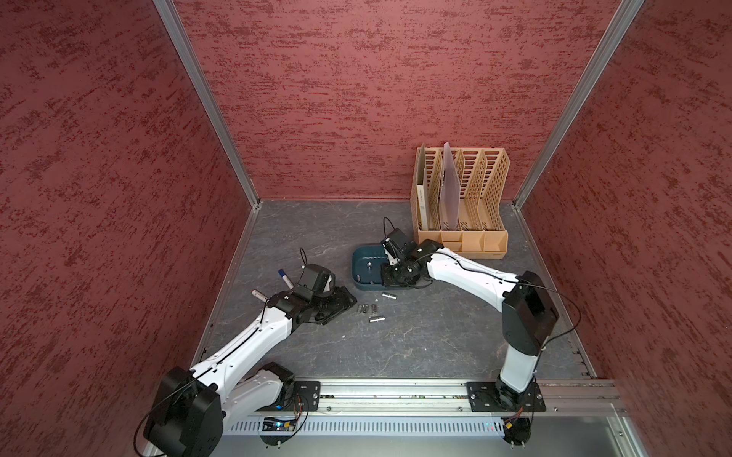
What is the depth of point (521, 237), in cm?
112.4
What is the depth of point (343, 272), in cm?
101.1
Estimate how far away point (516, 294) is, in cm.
47.9
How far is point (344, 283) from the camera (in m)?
0.98
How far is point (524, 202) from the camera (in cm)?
123.6
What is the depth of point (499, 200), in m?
1.06
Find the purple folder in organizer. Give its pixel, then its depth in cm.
(449, 221), 115.3 cm
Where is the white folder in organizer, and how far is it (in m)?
(421, 194), 0.885 m
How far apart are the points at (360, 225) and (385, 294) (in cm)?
33.0
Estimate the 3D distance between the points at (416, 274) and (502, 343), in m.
0.44
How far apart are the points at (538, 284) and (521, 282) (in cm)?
2.8
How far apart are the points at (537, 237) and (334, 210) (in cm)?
85.3
